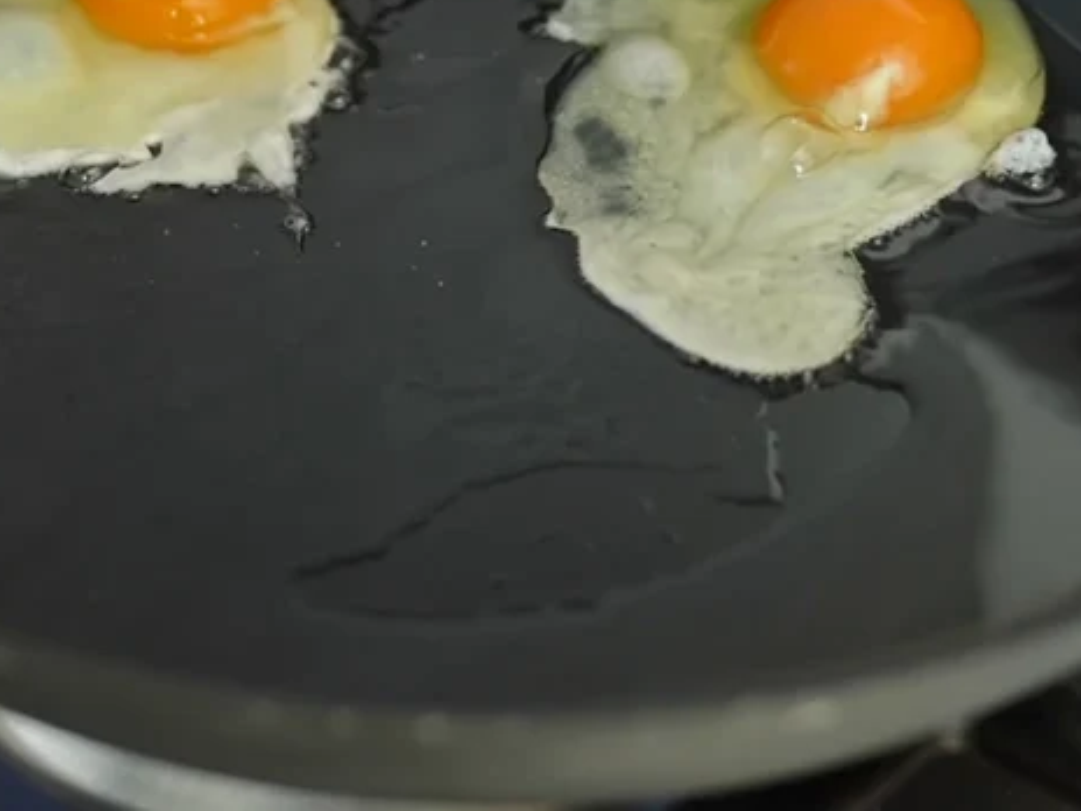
1. In the actual world, the fried egg @ (x=774, y=129) is how far from the orange egg yolk @ (x=872, y=38) in inches? Number only.
0.8
2. Give me the depth of the orange egg yolk @ (x=872, y=38). (in inches) Number only.
25.5
3. Measure the spot at (x=590, y=113) to the spot at (x=252, y=224), straight line. (in inches) Number only.
2.3
